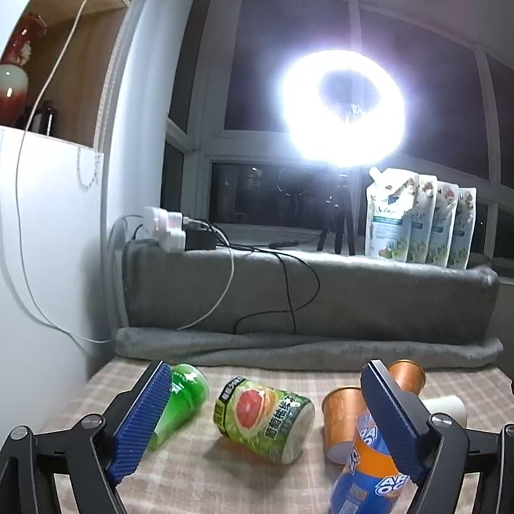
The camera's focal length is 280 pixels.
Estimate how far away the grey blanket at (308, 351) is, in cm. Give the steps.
Actual span ≈ 6.3 cm
Endpoints: (308, 370), (309, 335)
Span in the image = √((309 - 308)² + (370 - 335)²) = 35 px
Depth = focal length · actual span / span in the image = 280 · 6.3 / 35 = 50.4 cm
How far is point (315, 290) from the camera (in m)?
0.495
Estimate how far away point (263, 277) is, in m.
0.491
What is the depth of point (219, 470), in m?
0.257
